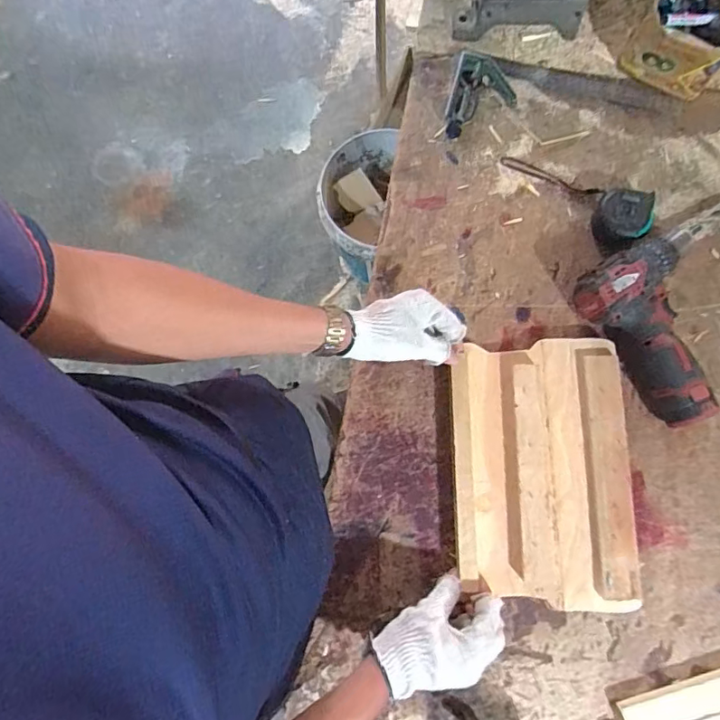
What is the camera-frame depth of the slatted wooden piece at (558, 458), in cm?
56.4
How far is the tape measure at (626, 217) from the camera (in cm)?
62.1
